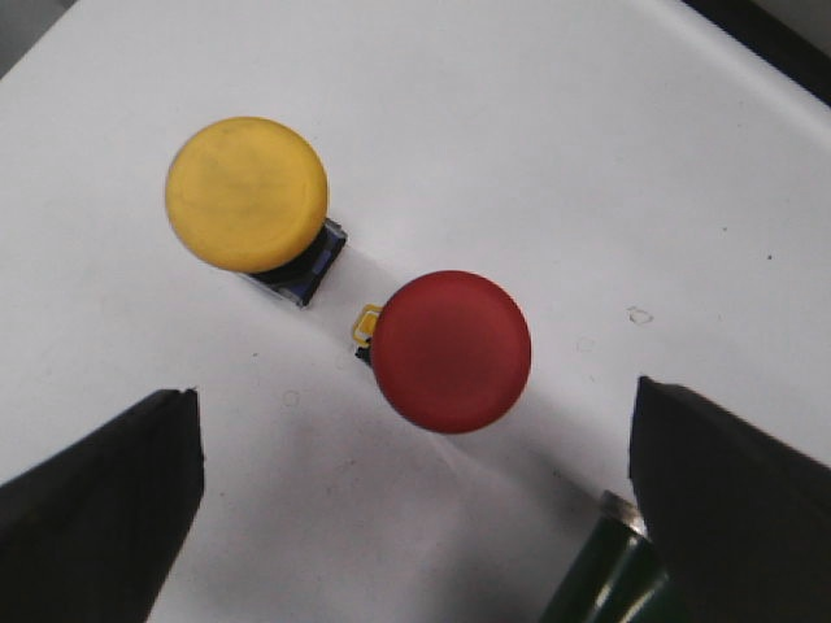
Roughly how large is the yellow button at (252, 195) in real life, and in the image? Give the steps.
Real size ≈ 3.8 cm
Endpoints: (165, 195), (329, 195)
Size in pixels = 329 - 165 = 164 px
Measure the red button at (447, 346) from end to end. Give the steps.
Real size ≈ 3.8 cm
Endpoints: (407, 285), (497, 420)
Size in pixels = sqrt((497 - 407)^2 + (420 - 285)^2) = 162 px
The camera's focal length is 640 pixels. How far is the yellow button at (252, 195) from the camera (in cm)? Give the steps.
Distance = focal length * real size / size in pixels = 640 * 3.8 / 164 = 14.8 cm
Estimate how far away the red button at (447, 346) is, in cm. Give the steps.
Distance = focal length * real size / size in pixels = 640 * 3.8 / 162 = 15.0 cm
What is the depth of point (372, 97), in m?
0.238
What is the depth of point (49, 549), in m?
0.065
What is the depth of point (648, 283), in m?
0.235
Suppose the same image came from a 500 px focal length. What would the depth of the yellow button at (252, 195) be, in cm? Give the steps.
Distance = focal length * real size / size in pixels = 500 * 3.8 / 164 = 11.6 cm
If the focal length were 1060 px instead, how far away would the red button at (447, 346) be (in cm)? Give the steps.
Distance = focal length * real size / size in pixels = 1060 * 3.8 / 162 = 24.9 cm
